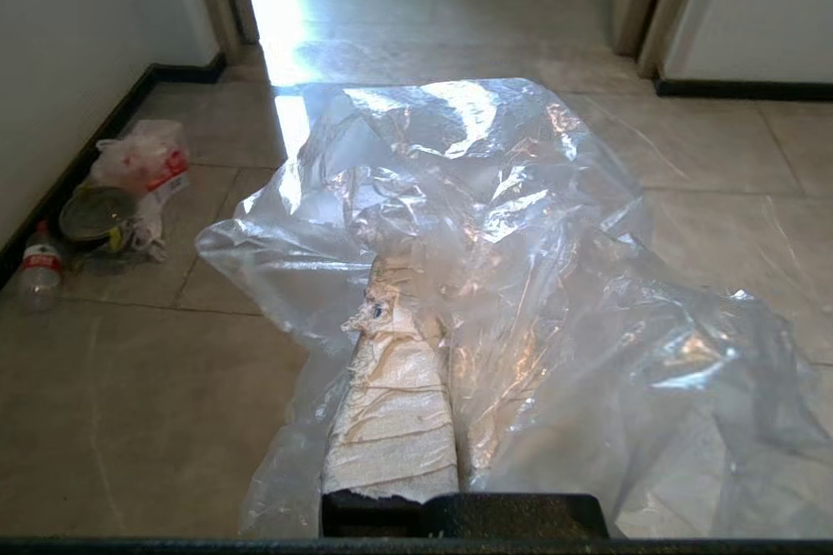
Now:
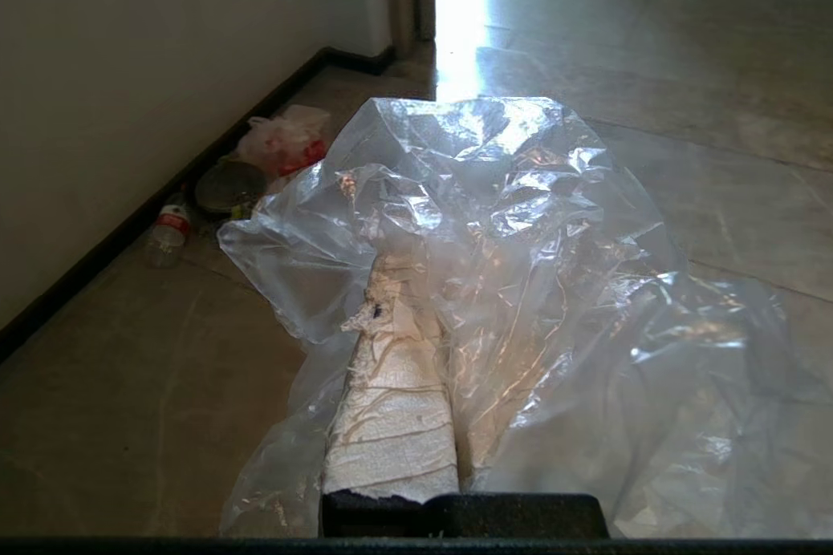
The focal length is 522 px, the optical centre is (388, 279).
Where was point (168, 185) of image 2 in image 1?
[22, 227]
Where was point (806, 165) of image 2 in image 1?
[594, 92]
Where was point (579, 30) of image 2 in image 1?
[388, 14]
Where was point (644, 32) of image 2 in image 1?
[442, 8]
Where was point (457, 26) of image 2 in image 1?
[277, 27]
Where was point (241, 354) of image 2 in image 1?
[162, 368]
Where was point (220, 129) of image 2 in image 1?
[63, 161]
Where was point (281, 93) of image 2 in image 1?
[118, 116]
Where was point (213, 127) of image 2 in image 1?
[56, 159]
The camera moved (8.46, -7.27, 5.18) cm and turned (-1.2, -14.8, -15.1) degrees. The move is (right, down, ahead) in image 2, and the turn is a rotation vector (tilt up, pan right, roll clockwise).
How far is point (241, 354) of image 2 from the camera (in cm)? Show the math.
In image 1: (162, 368)
Lens distortion: small
Without the rotation = (162, 368) rotated by (1.2, 14.8, 15.1) degrees = (296, 310)
Disparity in x = 296 - 241 = 55 px
Pixels from centre = 296 - 388 = -92 px
Depth = (focal length * move right - pixels from centre * move ahead) / disparity = (522 * 8.46 - (-92) * 5.18) / 55 = (4416.12 - (-476.56)) / 55 = 4892.68 / 55 = 89.0 cm
